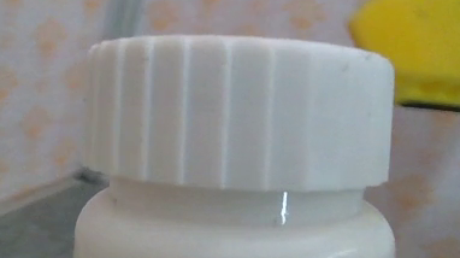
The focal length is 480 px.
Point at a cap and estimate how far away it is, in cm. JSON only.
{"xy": [239, 113], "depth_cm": 4.7}
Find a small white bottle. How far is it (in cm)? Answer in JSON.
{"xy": [234, 253], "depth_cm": 4.9}
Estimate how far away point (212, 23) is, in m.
0.696
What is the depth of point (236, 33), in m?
0.684
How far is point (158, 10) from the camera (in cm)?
72.6
